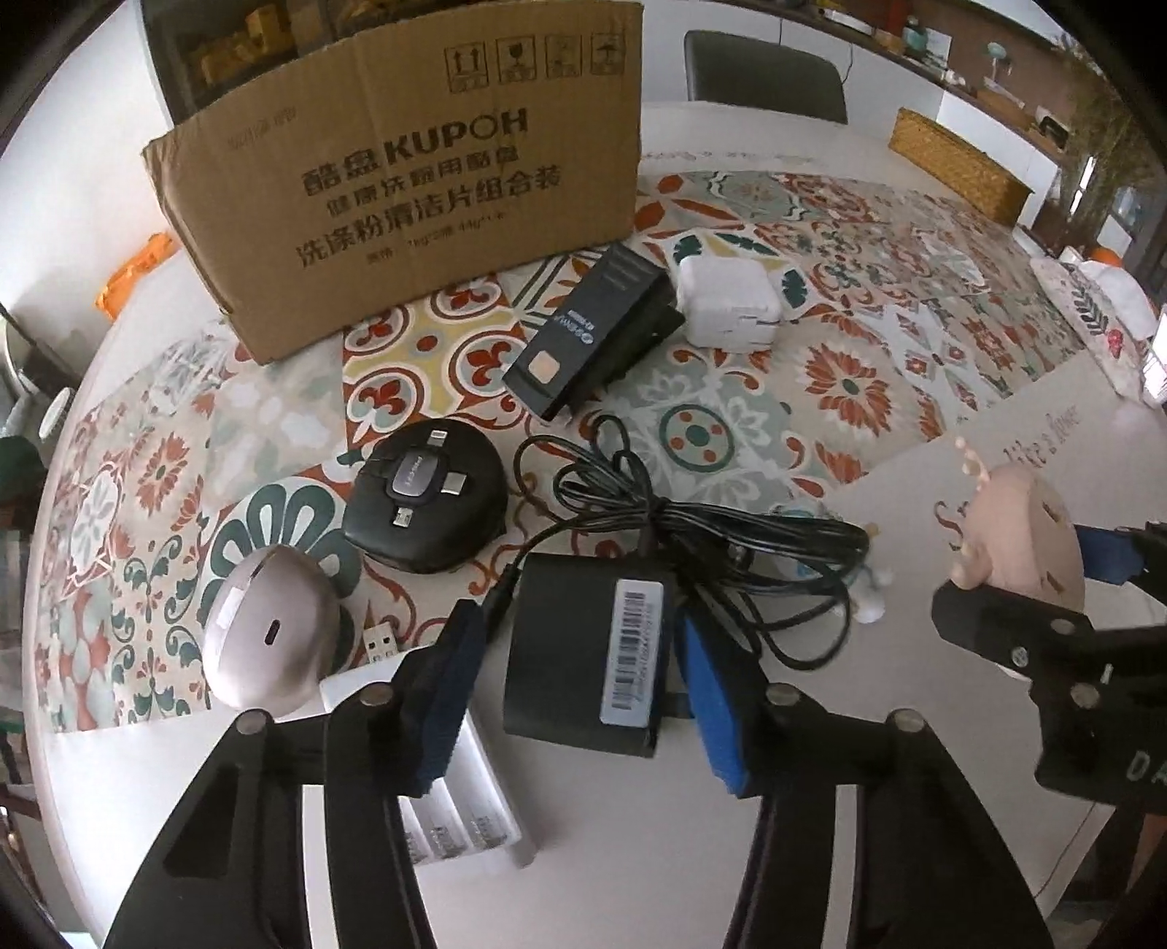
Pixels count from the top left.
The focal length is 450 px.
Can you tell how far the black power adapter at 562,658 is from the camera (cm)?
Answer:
Depth: 11 cm.
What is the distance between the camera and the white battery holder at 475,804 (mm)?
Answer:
I'd estimate 107 mm.
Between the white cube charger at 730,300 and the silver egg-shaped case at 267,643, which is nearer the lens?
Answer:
The silver egg-shaped case, I think.
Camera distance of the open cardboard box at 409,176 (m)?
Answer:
It's roughly 0.15 m from the lens.
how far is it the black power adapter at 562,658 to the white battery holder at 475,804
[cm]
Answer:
It's about 6 cm.
